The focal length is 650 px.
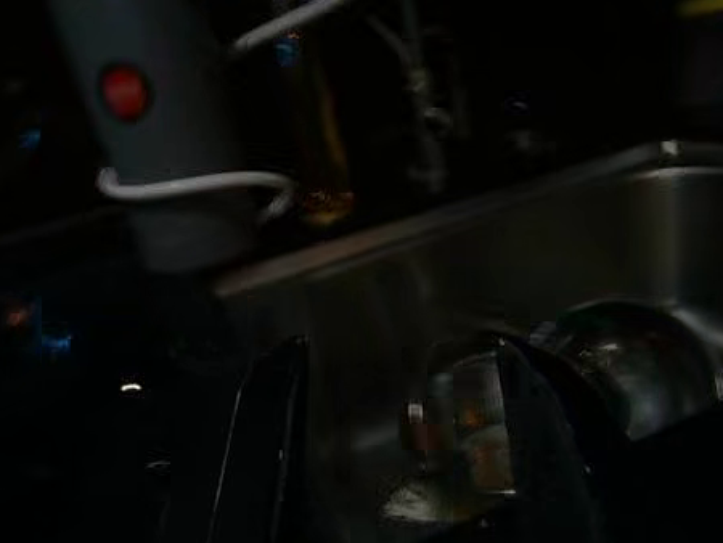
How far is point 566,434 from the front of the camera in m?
0.086

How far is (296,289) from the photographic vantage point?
57.6 centimetres

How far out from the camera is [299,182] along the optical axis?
0.601 metres

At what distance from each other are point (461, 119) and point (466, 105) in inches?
0.73

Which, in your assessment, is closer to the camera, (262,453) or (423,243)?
(262,453)

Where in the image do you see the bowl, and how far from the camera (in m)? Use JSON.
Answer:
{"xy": [638, 360], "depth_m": 0.537}

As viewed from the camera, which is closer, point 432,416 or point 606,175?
point 432,416

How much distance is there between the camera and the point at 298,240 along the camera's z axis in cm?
60.9

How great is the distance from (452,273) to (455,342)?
0.137 m

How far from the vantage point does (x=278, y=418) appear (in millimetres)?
85

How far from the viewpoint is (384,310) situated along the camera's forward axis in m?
0.601

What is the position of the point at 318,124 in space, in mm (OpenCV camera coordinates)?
(-38, -132, 582)

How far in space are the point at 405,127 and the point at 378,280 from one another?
174 millimetres

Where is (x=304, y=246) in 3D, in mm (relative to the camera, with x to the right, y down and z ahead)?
(-53, -23, 603)

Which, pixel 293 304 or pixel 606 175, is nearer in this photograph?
pixel 293 304

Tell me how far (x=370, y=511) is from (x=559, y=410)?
0.438 meters

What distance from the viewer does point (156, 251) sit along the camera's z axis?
551 millimetres

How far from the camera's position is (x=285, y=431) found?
0.273ft
